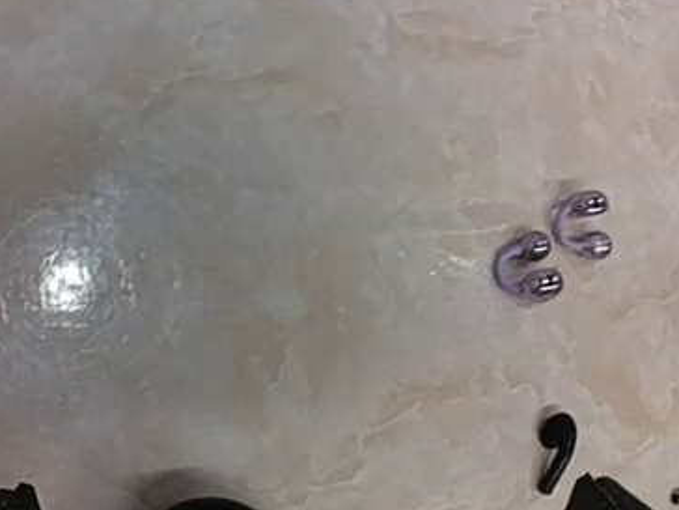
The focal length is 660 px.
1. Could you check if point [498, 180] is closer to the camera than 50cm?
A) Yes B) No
A
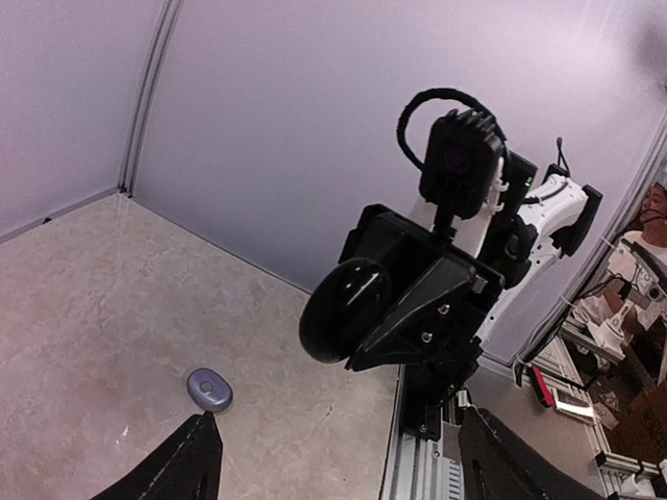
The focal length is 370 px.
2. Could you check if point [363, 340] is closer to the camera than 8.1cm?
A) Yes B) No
B
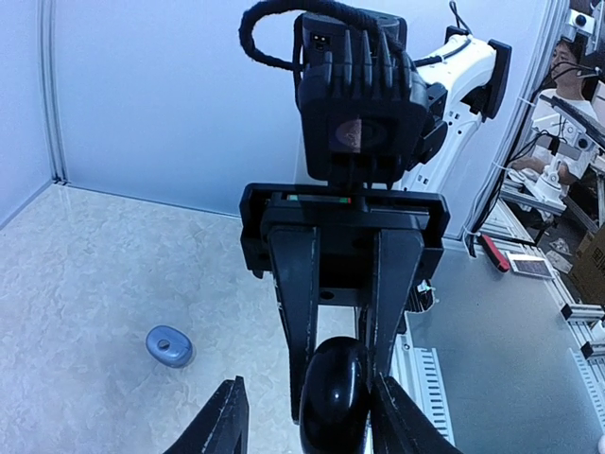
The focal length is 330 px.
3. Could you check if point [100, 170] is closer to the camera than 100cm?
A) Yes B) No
A
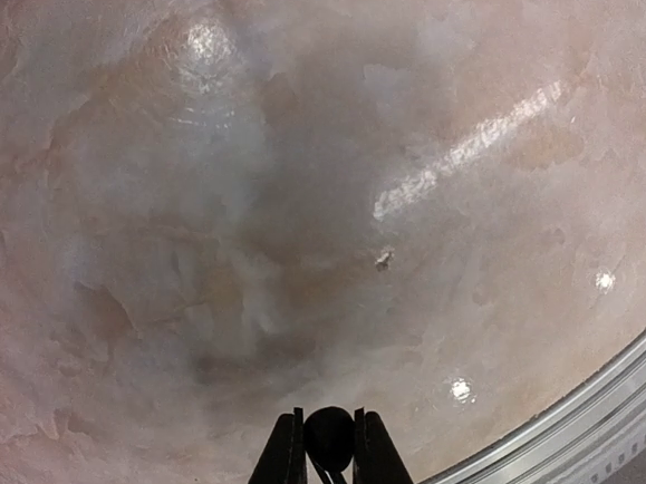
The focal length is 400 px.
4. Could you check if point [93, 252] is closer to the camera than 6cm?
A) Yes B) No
B
